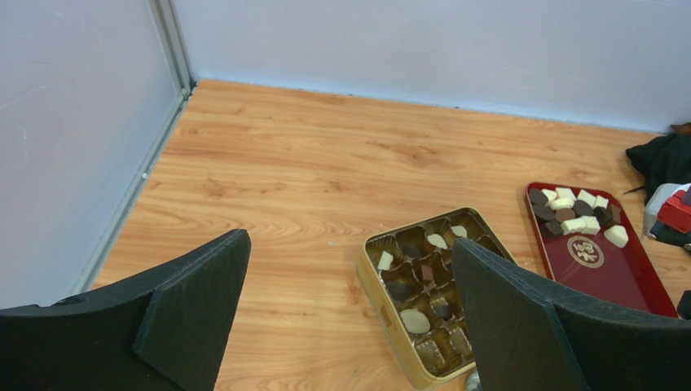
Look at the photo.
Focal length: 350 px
After a 6 cm push forward along its pointing axis, is the end effector still shy of the gold tin @ (435,354)? Answer yes or no.
Answer:
No.
Relative to the gripper, how far over to the left or right is the gold tin @ (435,354)?
Answer:
9.5 cm to the right.
